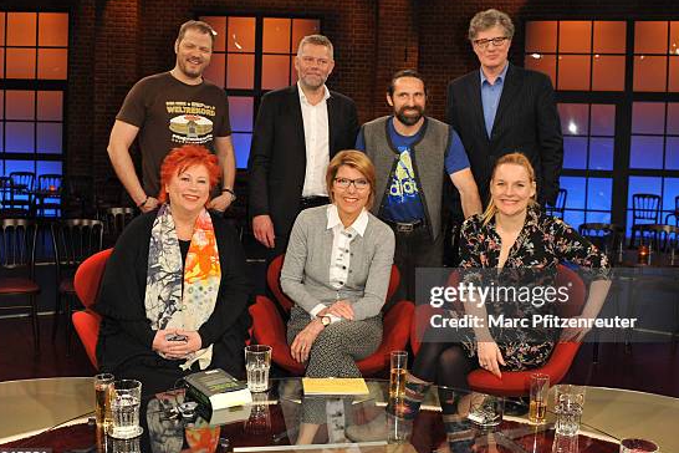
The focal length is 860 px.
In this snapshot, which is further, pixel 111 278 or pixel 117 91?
pixel 117 91

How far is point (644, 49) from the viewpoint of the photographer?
11.3 metres

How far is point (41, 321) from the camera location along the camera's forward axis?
6.52 meters

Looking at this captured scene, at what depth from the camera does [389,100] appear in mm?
4236

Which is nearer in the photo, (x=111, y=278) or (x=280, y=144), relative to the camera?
(x=111, y=278)

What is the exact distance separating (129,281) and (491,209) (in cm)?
155

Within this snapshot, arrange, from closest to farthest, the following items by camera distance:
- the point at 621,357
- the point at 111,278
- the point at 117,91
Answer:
1. the point at 111,278
2. the point at 621,357
3. the point at 117,91

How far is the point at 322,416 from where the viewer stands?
2759 mm

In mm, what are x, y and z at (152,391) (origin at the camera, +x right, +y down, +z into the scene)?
(-728, 641, 3371)

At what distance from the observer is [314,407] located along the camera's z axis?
111 inches

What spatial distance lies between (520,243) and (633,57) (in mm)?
8548

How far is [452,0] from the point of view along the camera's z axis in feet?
38.2

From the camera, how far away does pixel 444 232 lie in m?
4.59

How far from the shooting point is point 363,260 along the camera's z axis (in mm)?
3897

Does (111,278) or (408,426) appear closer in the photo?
(408,426)

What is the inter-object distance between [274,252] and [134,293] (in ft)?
3.66

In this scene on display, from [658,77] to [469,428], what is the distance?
9728 mm

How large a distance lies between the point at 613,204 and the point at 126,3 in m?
6.92

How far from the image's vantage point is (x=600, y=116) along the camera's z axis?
11.5 meters

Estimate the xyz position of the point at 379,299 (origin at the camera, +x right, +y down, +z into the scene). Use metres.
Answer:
(0.18, 0.32, 3.84)

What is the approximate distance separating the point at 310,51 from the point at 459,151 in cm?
90

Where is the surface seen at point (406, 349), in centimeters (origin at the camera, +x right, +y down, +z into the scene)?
(32, 60, 420)

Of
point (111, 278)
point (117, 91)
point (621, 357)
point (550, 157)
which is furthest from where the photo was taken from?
point (117, 91)
